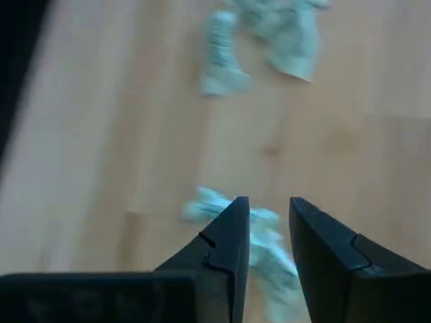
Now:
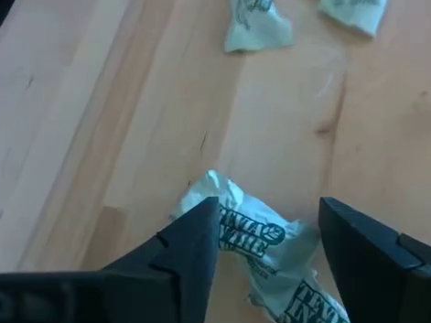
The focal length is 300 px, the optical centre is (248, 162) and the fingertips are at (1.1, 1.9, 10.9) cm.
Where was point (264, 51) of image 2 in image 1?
[227, 94]
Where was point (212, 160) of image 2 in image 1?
[197, 176]
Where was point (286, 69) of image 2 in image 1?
[244, 107]
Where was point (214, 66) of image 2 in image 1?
[191, 104]
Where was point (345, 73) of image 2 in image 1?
[285, 108]
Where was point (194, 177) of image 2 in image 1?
[187, 190]
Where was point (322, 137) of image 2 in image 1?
[270, 156]
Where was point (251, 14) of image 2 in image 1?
[216, 69]
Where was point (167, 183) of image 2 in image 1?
[169, 194]
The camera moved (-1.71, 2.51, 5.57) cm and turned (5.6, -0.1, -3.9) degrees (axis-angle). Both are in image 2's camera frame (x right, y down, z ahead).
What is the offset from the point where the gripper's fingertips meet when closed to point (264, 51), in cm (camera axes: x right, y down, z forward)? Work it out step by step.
Match in image 1: (227, 94)
Lens distortion: small
With the camera's turn undone = (227, 94) rotated by (-5.6, 0.1, 3.9) degrees = (231, 123)
Disparity in y = 123 - 51 = 72 px
Pixels from centre = 123 - 162 = -39 px
Depth = (focal length * move down - pixels from centre * move ahead) / disparity = (300 * 2.51 - (-39) * 5.57) / 72 = (753 - (-217.23)) / 72 = 970.23 / 72 = 13.5 cm
Right of the camera = (x - centre x) * depth / focal length = (264 - 248) * 13.5 / 300 = 0.7 cm
Down from the camera = (y - centre y) * depth / focal length = (51 - 162) * 13.5 / 300 = -5.0 cm
Offset = (right, down, depth) - fingertips = (0.7, -5.0, 13.5) - (1.1, 1.9, 10.9) = (-0.4, -6.9, 2.6) cm
If I closed now, would that point be between the fingertips? no
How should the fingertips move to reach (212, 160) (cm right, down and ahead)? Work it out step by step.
Match in image 1: (197, 176)
Lens distortion: small
With the camera's turn undone = (197, 176) rotated by (-5.6, 0.1, 3.9) degrees = (195, 202)
Disparity in y = 202 - 160 = 42 px
Pixels from centre = 202 - 162 = 40 px
Depth = (focal length * move down - pixels from centre * move ahead) / disparity = (300 * 2.51 - 40 * 5.57) / 42 = (753 - 222.8) / 42 = 530.2 / 42 = 12.6 cm
Right of the camera = (x - centre x) * depth / focal length = (212 - 248) * 12.6 / 300 = -1.5 cm
Down from the camera = (y - centre y) * depth / focal length = (160 - 162) * 12.6 / 300 = -0.1 cm
Offset = (right, down, depth) - fingertips = (-1.5, -0.1, 12.6) - (1.1, 1.9, 10.9) = (-2.6, -2.0, 1.7) cm
If I closed now, would that point be between the fingertips? no
